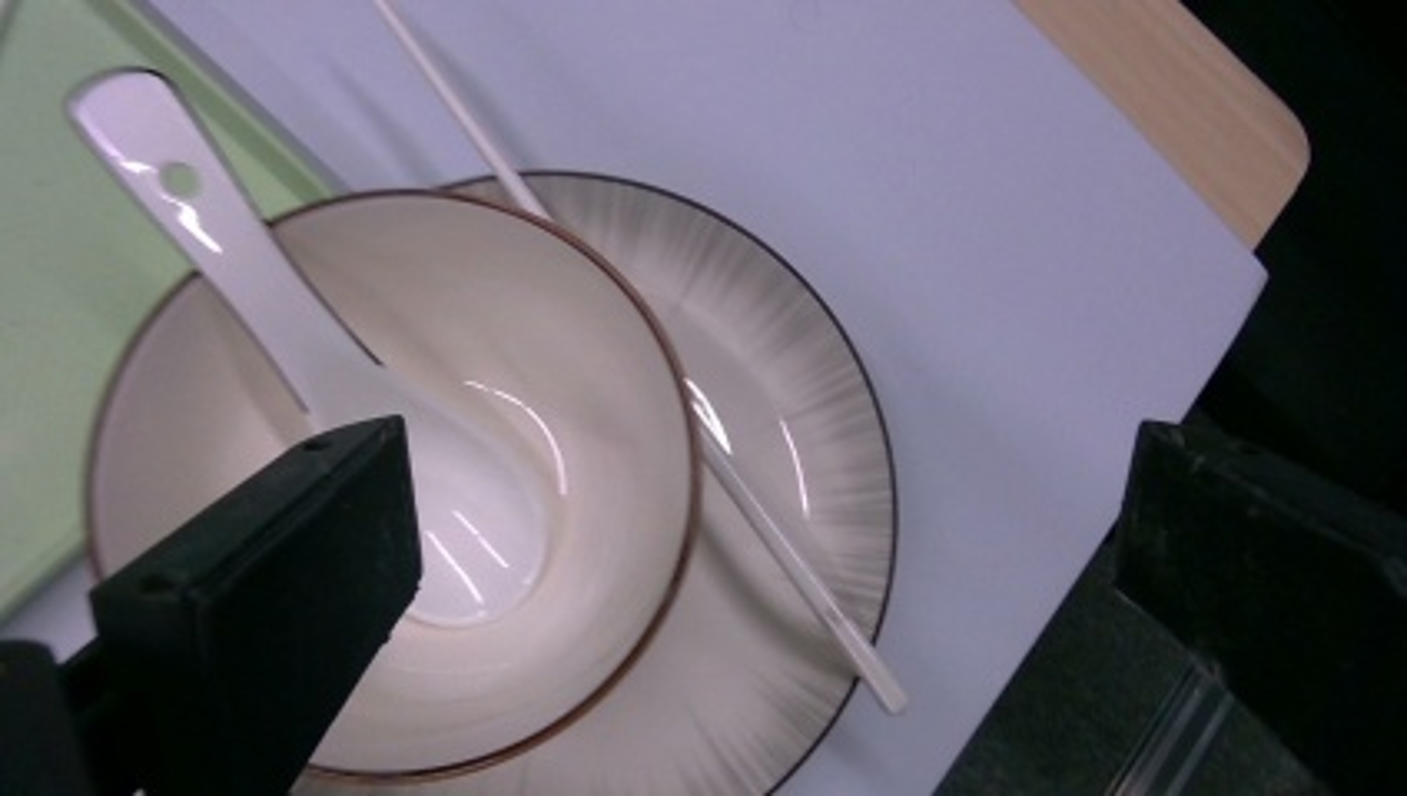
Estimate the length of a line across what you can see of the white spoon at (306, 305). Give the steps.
Physical size ≈ 13.4 cm
Endpoints: (147, 73), (510, 604)
Size in the image = √((510 − 147)² + (604 − 73)²) = 643 px
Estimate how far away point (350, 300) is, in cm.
16.6
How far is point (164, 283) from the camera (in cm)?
20.2
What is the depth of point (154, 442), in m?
0.14
